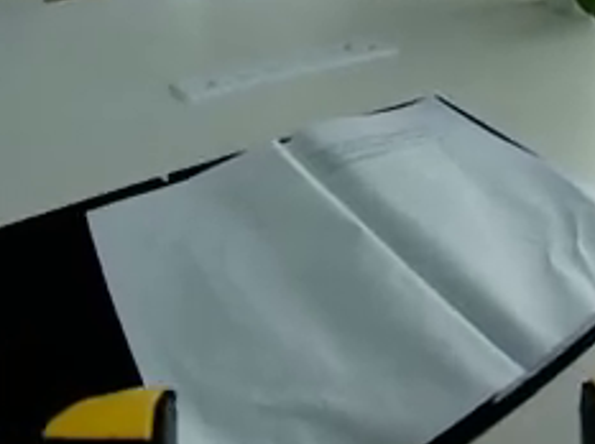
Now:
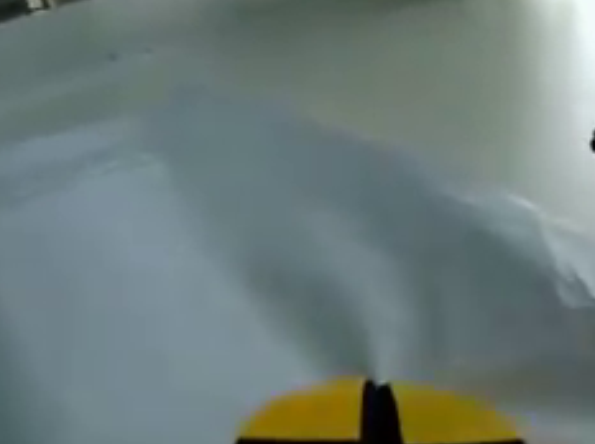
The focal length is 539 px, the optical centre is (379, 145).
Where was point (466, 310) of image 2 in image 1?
[581, 231]
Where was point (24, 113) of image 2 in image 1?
[306, 85]
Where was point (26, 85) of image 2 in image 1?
[287, 57]
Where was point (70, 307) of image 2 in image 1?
[432, 210]
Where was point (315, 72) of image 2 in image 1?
[497, 92]
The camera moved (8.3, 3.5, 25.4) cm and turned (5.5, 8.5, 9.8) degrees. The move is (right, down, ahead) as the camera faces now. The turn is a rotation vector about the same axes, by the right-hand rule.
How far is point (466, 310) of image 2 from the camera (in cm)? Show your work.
Match in image 1: (581, 231)
Lens distortion: too large to triangulate
Estimated depth ≈ 14.1 cm
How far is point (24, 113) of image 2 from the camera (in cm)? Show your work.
Match in image 1: (306, 85)
Lens distortion: too large to triangulate
Estimated depth ≈ 33.3 cm
